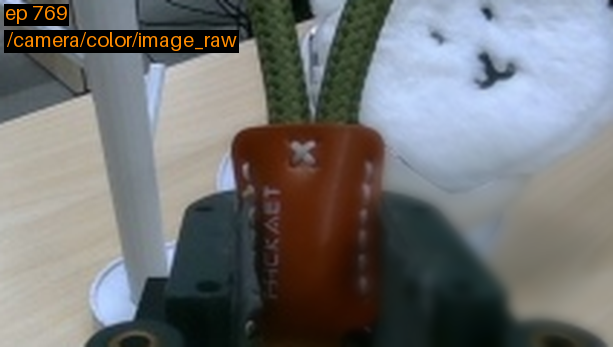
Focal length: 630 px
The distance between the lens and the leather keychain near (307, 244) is 10 centimeters.
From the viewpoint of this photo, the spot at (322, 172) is 10 centimeters away.
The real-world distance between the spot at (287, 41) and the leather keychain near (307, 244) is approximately 3 centimeters.
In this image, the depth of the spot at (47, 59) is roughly 179 centimeters.
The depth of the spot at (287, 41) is 10 centimeters.
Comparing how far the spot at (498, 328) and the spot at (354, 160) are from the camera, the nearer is the spot at (498, 328).
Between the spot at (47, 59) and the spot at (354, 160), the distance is 189 centimeters.
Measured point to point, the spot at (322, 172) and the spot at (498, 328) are 3 centimeters apart.
